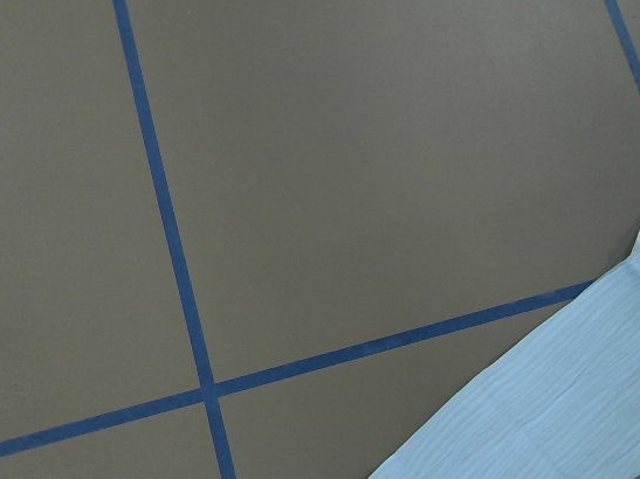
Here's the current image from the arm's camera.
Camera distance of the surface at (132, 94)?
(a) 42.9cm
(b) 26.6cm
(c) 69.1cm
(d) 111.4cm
a
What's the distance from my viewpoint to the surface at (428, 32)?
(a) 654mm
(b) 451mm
b
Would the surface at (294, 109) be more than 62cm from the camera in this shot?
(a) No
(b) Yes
a
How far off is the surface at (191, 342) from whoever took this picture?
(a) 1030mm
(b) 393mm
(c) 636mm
b
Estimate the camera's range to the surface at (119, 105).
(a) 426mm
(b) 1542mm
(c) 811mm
a
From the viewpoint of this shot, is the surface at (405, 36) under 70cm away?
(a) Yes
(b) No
a
